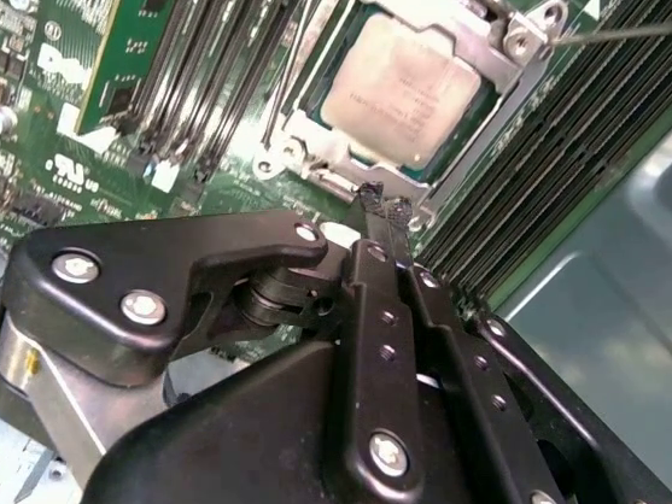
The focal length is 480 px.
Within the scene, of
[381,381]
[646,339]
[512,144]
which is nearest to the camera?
[381,381]

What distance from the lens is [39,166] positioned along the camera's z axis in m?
0.183

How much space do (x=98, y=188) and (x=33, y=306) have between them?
136mm

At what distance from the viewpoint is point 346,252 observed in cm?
13.1

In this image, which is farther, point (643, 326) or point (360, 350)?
point (643, 326)

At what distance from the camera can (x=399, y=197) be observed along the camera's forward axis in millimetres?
180

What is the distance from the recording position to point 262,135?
0.174 meters

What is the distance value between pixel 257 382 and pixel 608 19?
0.521ft

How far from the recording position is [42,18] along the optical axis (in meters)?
0.156

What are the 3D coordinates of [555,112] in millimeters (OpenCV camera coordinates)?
(77, -49, 167)

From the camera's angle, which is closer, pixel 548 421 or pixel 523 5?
pixel 548 421

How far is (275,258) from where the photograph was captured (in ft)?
0.344

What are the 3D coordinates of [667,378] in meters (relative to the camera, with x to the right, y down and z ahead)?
(0.093, 0.036, 0.133)

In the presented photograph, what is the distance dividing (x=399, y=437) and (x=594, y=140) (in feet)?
0.494

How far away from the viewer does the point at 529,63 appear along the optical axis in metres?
0.159

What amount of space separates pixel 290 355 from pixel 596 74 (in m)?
0.146

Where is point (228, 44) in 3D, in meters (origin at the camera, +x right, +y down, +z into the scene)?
(-0.035, -0.068, 0.156)

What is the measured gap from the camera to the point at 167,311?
0.072 m

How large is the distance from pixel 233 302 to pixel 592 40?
0.123 m

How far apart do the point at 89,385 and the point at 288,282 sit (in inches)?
2.02

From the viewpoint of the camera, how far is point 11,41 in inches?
6.29

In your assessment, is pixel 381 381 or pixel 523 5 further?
pixel 523 5

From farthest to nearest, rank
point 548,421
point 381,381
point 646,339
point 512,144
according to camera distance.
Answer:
point 512,144 → point 646,339 → point 548,421 → point 381,381
